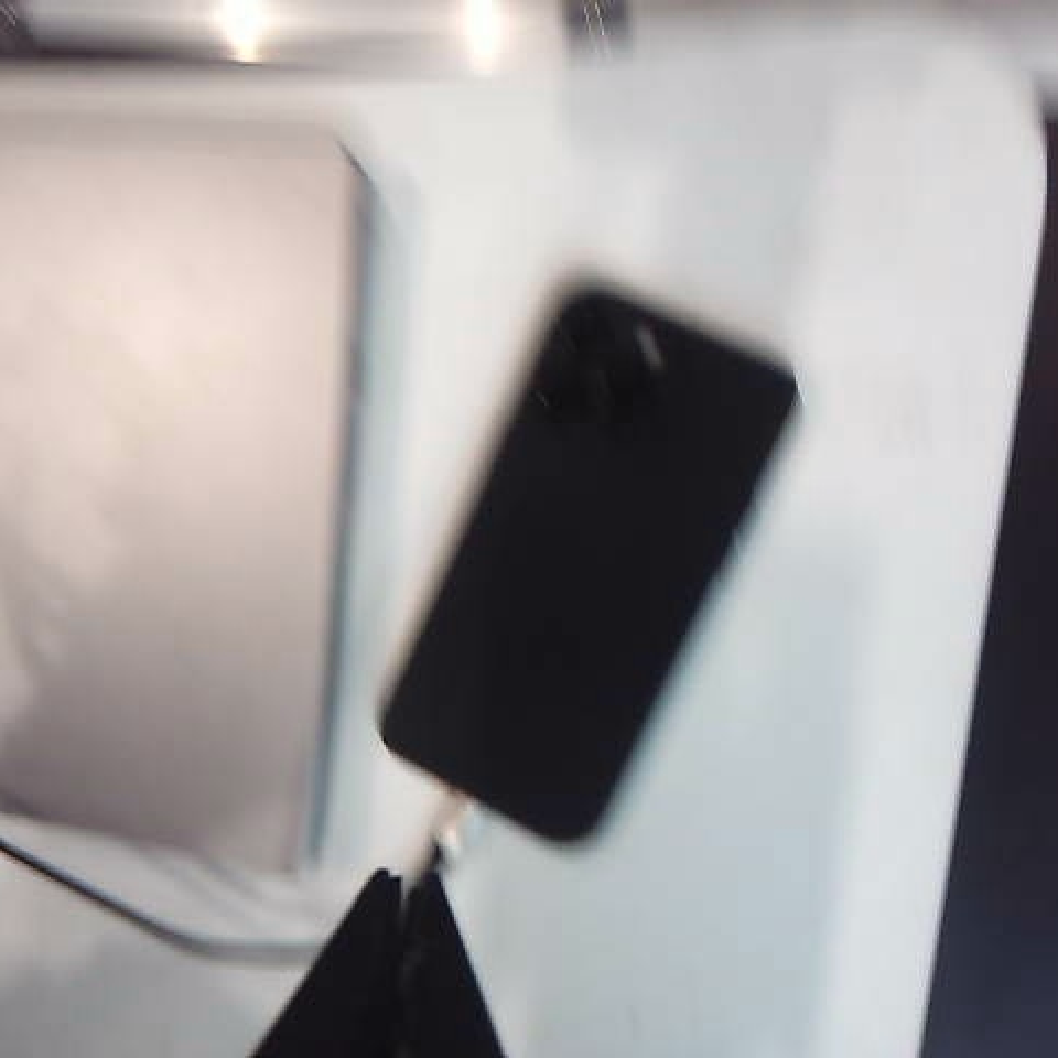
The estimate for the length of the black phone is 16.0 cm.
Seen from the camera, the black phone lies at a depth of 29.6 cm.
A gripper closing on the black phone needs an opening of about 7.3 cm.
